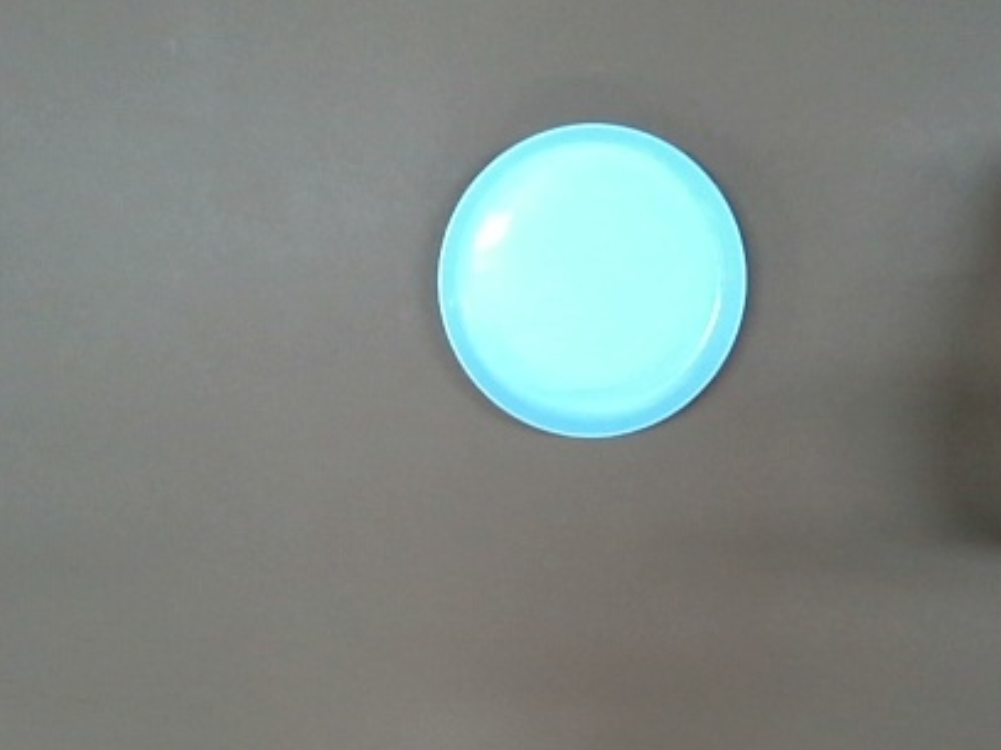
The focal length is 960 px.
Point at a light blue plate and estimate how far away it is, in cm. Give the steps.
Location: (593, 281)
Edge pixels: (524, 144), (662, 419)
Size in the image = √((662 − 524)² + (419 − 144)²) = 308 px
Real size ≈ 18.4 cm
Distance from the camera = focal length × real size / size in the image = 960 × 18.4 / 308 = 57.4 cm
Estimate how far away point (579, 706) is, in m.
0.655
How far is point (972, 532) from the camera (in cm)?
62.0
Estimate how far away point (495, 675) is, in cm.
65.1
